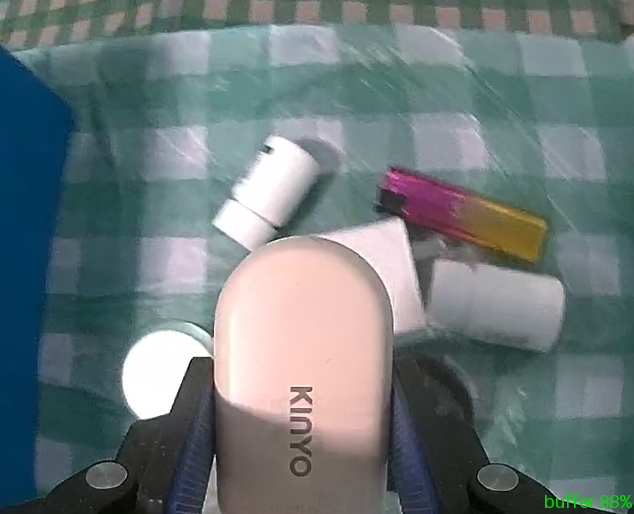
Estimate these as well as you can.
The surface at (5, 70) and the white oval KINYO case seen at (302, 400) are 21 cm apart.
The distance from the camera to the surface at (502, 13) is 63 cm.
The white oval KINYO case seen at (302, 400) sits 10 cm from the camera.
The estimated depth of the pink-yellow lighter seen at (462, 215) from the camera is 24 cm.
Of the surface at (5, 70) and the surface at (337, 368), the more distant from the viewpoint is the surface at (5, 70).
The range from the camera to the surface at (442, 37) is 27 cm.
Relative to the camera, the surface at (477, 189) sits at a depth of 25 cm.
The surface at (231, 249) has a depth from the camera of 26 cm.
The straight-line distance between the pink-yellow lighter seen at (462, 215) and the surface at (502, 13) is 52 cm.
